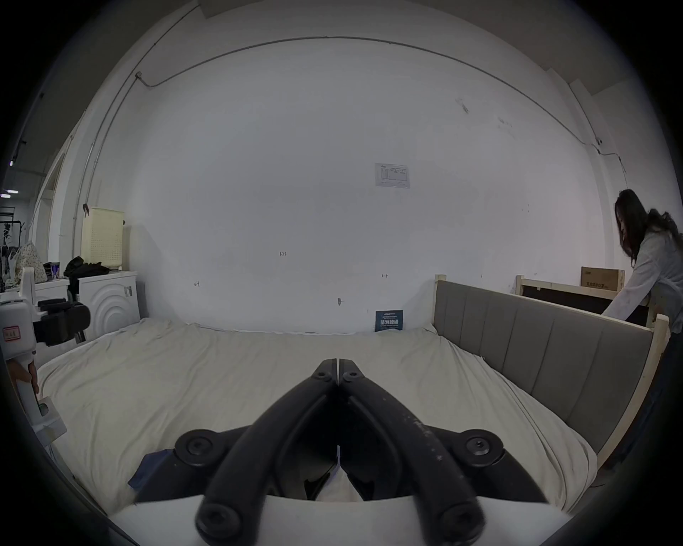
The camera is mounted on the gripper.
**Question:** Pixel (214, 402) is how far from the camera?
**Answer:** 43.5 cm

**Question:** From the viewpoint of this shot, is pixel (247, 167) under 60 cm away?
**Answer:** no

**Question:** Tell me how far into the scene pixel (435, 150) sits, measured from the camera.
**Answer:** 115.9 cm

